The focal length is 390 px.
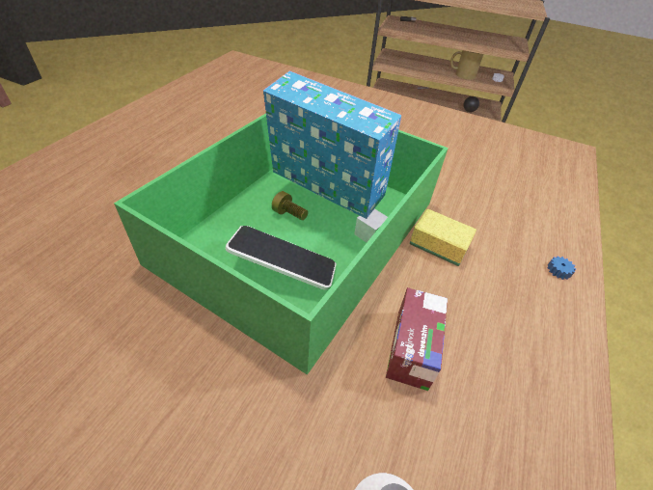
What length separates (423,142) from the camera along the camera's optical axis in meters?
0.64

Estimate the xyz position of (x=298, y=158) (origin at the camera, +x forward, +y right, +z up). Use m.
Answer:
(0.603, -0.044, 0.137)

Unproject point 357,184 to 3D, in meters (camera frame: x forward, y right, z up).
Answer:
(0.567, 0.045, 0.090)

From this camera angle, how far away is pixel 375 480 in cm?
31.5

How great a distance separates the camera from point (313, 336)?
0.42 meters

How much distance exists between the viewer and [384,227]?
1.597ft

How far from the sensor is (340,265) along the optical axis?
1.942ft

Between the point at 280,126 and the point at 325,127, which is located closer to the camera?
the point at 325,127

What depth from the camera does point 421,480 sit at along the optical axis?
1.323ft

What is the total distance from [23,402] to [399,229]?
1.659 feet

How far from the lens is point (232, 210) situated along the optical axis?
0.66 metres

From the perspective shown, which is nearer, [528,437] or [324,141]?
[528,437]

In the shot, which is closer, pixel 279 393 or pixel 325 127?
pixel 279 393

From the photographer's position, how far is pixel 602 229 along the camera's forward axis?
1.64 m

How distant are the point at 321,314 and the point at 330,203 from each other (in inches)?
12.58

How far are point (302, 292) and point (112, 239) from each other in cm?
31.3

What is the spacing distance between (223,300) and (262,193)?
0.899 ft
